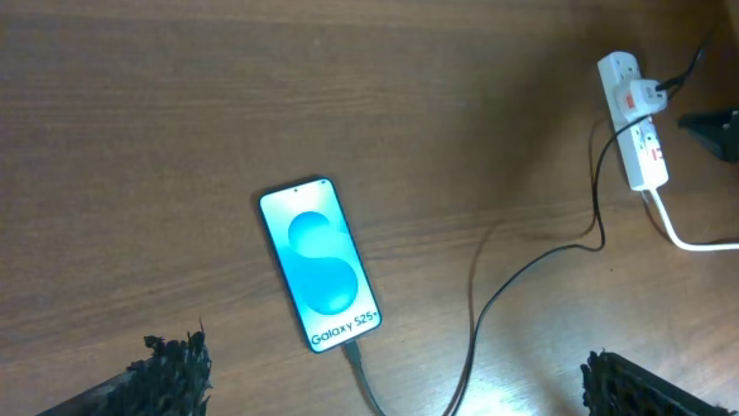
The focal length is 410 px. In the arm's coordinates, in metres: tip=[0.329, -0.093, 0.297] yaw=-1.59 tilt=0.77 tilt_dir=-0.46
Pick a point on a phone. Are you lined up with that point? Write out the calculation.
Phone: pixel (301, 209)
Going straight down, the gripper lands at: (273, 331)
Offset right in the image ≈ 0.017 m
Offset up in the image ≈ 0.116 m
Image right, in the arm's axes = (cos(yaw), sin(yaw)) = (cos(-1.59), sin(-1.59)) = (-0.019, -1.000)
Image up, in the arm's axes = (-sin(yaw), cos(yaw)) = (1.000, -0.019)
Move = offset right × image right + offset up × image up = 0.017 × (-0.019, -1.000) + 0.116 × (1.000, -0.019) = (0.116, -0.019) m
Goal = tip + move = (0.329, -0.093) + (0.116, -0.019) = (0.445, -0.112) m
Length of the move = √(0.116² + (-0.019)²) = 0.118 m
Lined up (within 0.02 m)? 0.118 ≥ 0.02, so no
